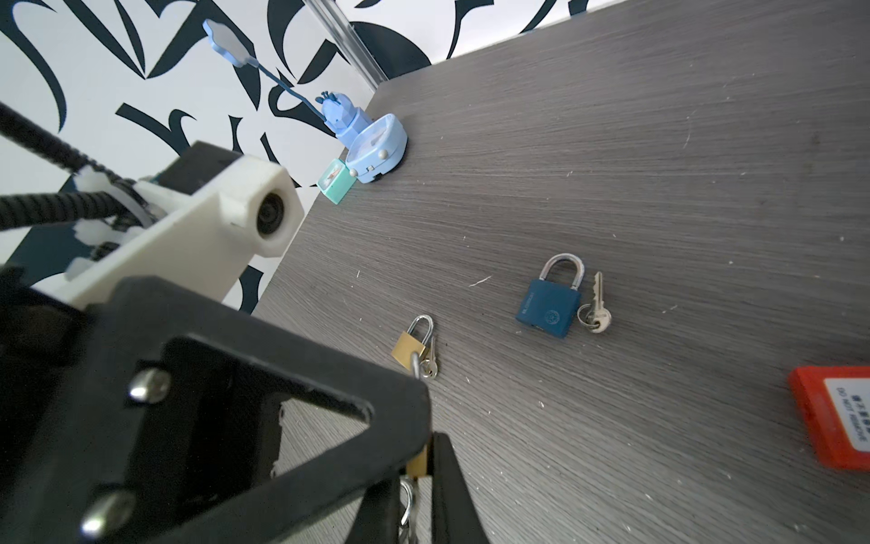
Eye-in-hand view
Input: Suppose a light puff of air blows the brass padlock at <409, 346> slightly toward the camera's left. Do the brass padlock at <409, 346> and the key at <599, 318> end up closer together or further apart? Answer in JSON.
Output: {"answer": "further apart"}
Input: Which way, left or right, would I slide the gripper in a photo edit to move it toward the blue padlock at <551, 303>? Answer in JSON.
Output: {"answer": "right"}
Input: Tap the blue padlock at <551, 303> on its right side, camera view. Does the blue padlock at <551, 303> end up closer or farther, relative to the brass padlock at <409, 346>? Answer in JSON.
Output: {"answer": "closer"}
